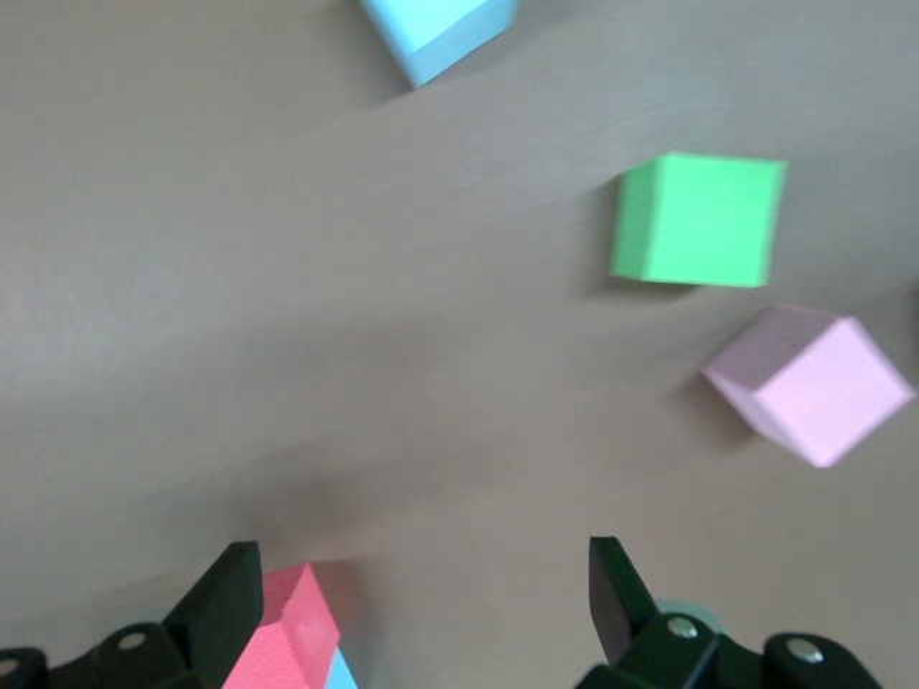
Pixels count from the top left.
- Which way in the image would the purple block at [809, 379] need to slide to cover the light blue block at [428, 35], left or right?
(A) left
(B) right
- A
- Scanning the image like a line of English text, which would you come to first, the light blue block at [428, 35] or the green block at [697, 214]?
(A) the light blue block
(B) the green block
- A
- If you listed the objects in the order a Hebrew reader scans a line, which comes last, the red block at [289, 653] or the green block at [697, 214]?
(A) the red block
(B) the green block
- A
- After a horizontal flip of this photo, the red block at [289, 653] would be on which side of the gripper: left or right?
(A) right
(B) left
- A
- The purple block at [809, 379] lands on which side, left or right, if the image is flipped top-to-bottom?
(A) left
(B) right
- B
